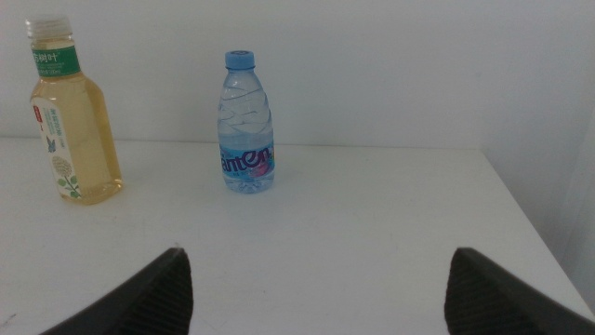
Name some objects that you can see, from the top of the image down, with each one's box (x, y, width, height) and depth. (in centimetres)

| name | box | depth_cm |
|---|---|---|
| yellow tea bottle | [26, 16, 96, 189] | 44.7 |
| clear plastic water bottle | [218, 50, 57, 144] | 48.1 |

